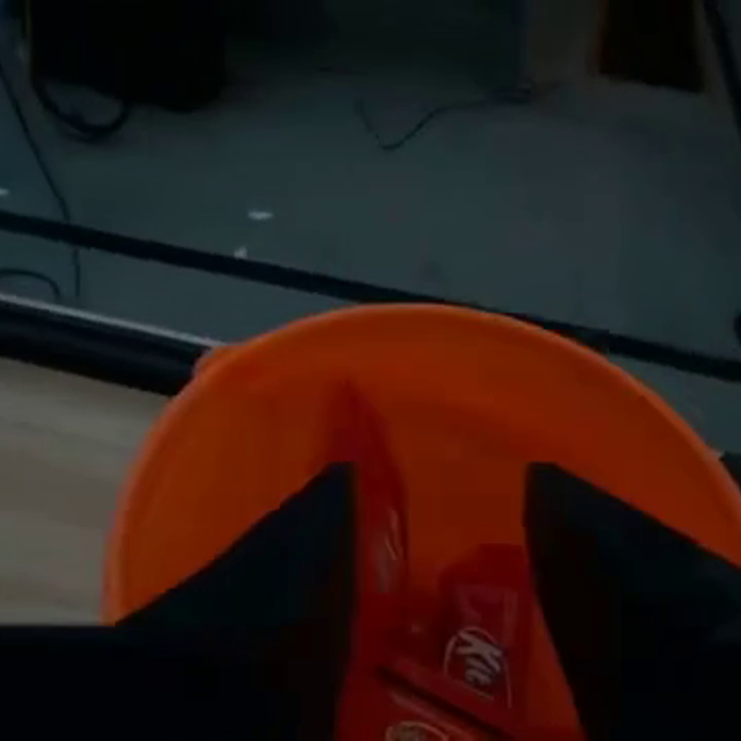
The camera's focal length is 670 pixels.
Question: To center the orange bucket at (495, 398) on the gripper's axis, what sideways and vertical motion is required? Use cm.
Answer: 2.2 cm right, 2.2 cm down

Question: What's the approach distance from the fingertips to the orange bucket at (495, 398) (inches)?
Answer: About 3.7 in

